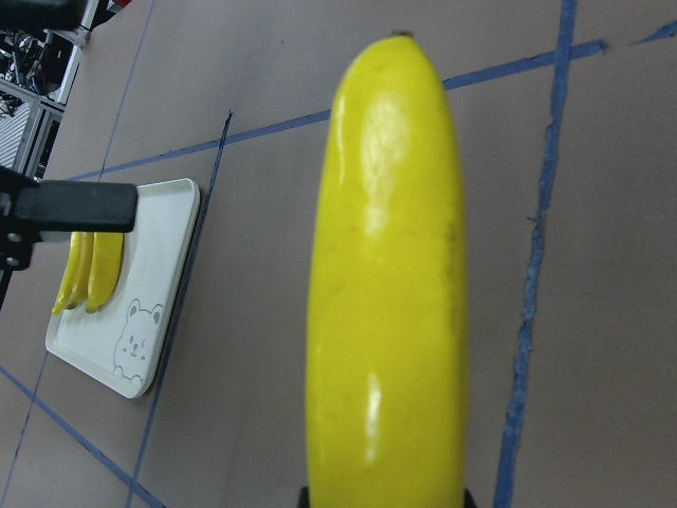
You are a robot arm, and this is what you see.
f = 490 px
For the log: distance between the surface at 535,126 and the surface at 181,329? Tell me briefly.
16.3 in

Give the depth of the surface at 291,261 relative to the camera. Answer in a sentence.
The depth is 17.4 in.

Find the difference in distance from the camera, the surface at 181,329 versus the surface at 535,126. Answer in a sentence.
That's about 9.1 in.

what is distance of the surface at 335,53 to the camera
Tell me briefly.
19.0 in, roughly.

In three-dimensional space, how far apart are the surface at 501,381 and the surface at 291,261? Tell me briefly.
8.7 in

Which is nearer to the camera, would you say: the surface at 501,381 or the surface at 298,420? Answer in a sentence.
The surface at 501,381 is closer to the camera.

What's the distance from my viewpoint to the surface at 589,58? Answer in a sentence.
Its depth is about 11.7 in.

